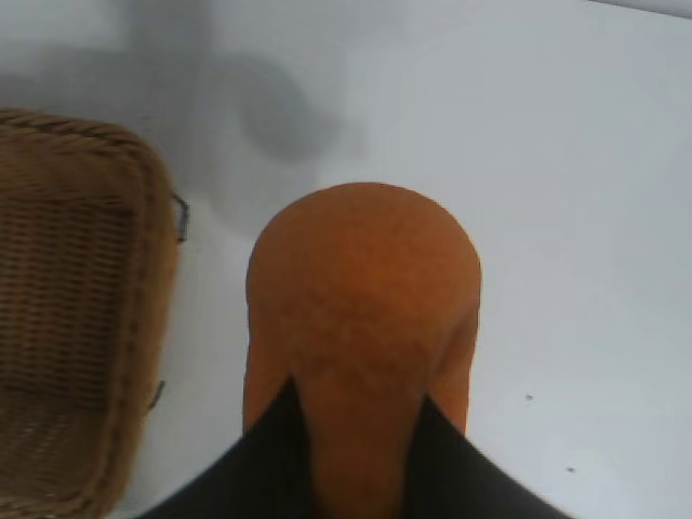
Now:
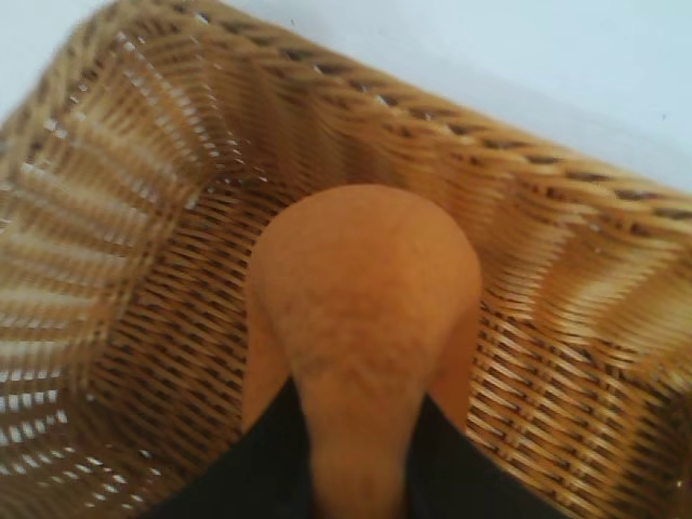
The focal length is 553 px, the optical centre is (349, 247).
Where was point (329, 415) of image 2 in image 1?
moved
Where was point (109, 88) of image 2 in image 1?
out of view
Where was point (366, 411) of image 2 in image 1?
moved
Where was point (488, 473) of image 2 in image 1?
on the gripper
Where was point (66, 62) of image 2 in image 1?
out of view
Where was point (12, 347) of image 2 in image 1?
out of view
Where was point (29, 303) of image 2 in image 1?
out of view
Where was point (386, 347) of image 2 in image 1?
moved
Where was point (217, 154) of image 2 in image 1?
out of view
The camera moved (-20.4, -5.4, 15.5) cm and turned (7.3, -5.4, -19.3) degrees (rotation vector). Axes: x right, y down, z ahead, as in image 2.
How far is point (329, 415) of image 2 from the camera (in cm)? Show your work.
Same point in image 1: it moved, so can't triangulate
Estimated depth ≈ 8.4 cm
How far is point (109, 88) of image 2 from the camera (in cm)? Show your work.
Same point in image 1: out of view, so can't triangulate
Estimated depth ≈ 22.8 cm
